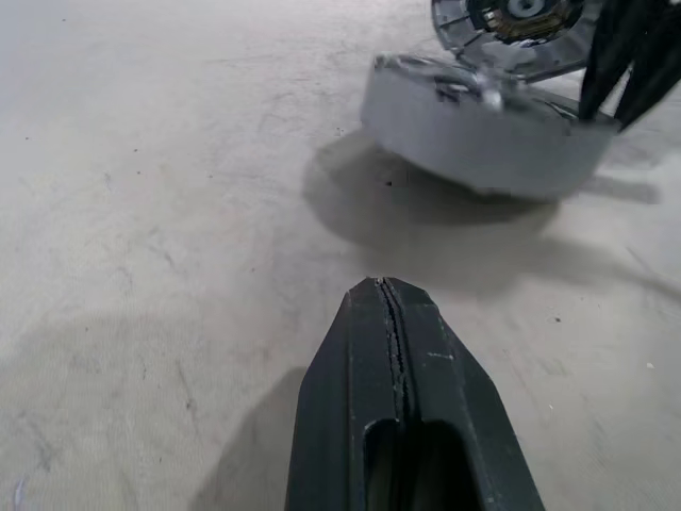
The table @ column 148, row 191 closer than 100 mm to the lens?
no
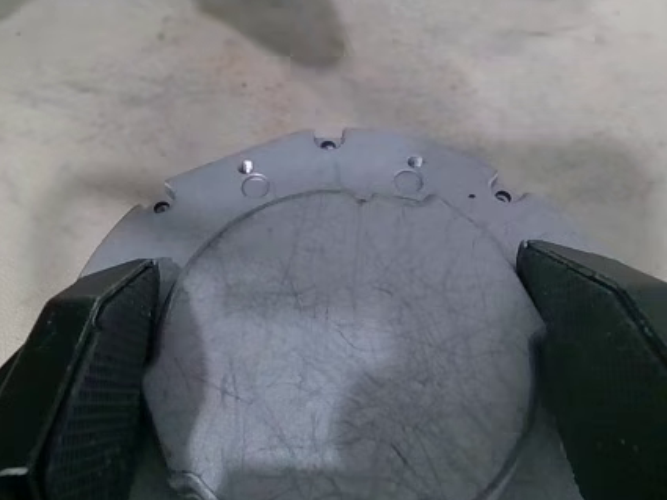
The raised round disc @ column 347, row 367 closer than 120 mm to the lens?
yes
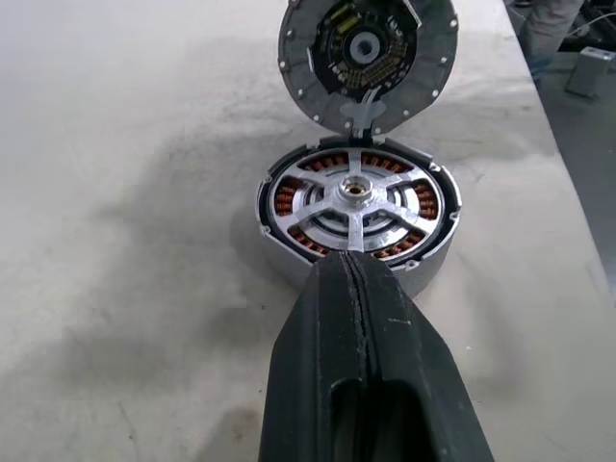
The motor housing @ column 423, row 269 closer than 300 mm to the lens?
yes
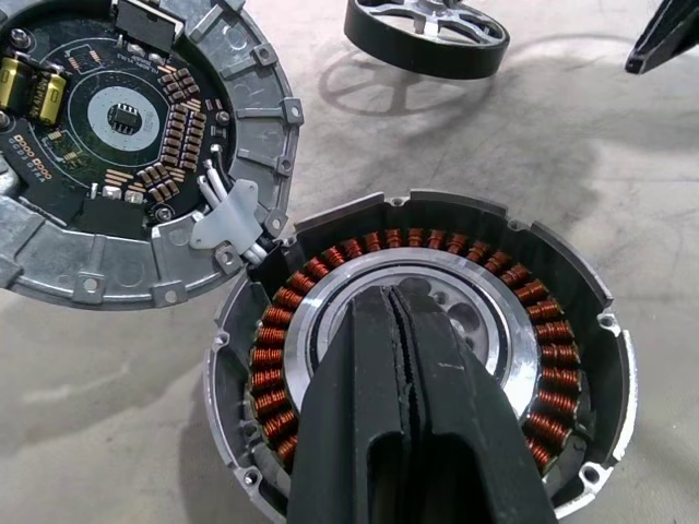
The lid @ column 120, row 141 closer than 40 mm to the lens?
no
